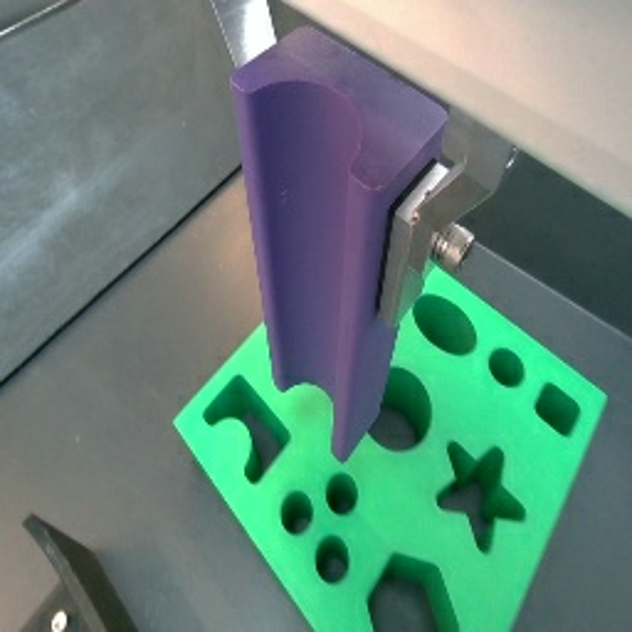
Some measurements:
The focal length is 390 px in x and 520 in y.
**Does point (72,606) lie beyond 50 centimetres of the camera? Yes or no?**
no

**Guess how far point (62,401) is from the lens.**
36 centimetres

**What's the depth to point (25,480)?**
32 centimetres

